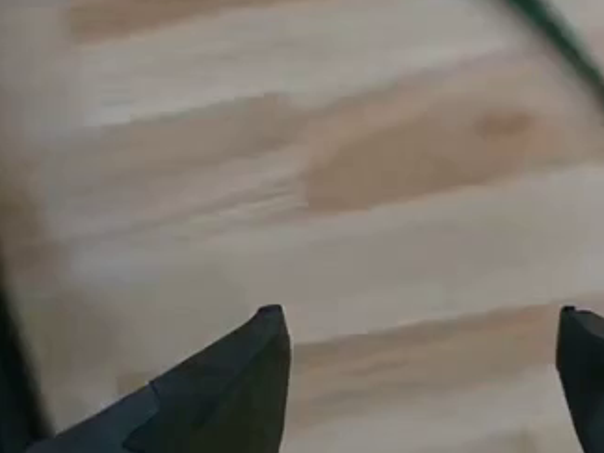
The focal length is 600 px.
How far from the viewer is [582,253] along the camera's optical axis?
196 mm

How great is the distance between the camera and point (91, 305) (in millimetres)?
226

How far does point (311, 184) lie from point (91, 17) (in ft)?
0.296

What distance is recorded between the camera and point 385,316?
211 millimetres

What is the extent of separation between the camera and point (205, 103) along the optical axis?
0.676ft

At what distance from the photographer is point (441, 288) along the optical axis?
8.09 inches

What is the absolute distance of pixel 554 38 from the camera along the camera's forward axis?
0.605 ft

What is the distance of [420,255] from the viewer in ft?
0.671

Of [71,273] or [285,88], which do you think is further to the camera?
[71,273]

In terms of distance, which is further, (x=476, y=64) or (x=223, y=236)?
(x=223, y=236)

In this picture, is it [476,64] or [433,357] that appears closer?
[476,64]

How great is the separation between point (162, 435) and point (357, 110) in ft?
0.496

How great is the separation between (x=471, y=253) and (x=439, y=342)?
1.35 inches

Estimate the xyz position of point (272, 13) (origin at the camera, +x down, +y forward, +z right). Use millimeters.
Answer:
(-69, 197, -9)

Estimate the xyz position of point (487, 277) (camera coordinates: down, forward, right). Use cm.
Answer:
(1.8, 20.2, 6.4)

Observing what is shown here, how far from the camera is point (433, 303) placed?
0.207 metres

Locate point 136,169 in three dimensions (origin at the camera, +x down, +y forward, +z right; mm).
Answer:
(-19, 214, -56)

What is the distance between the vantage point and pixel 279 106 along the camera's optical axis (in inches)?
7.97

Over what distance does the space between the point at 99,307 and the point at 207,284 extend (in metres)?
0.041

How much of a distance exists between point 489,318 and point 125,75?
0.489 ft

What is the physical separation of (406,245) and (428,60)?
0.062 metres
